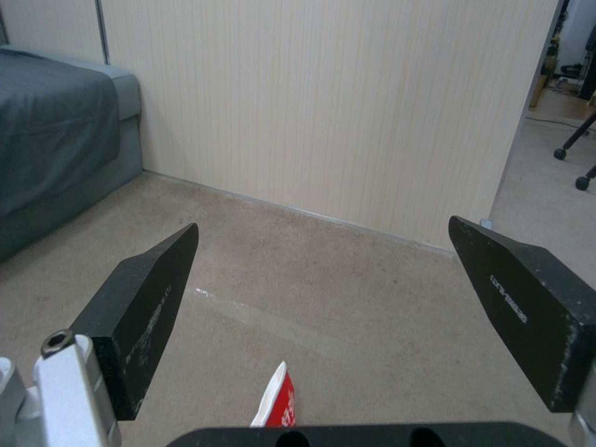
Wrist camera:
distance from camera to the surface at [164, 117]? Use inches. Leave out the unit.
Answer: 41.4
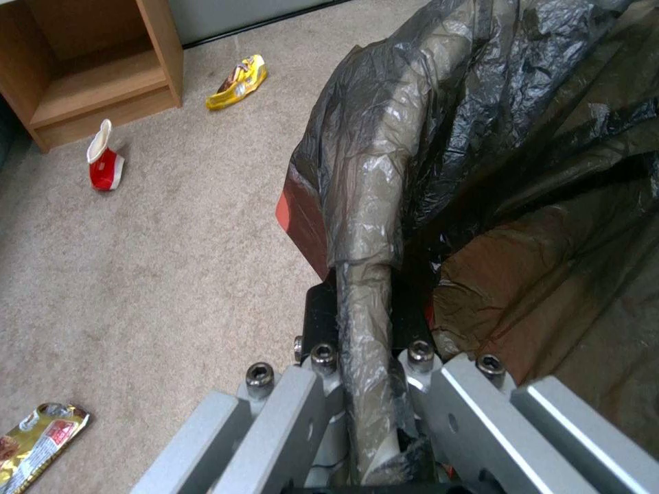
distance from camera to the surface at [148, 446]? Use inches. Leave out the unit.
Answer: 18.7
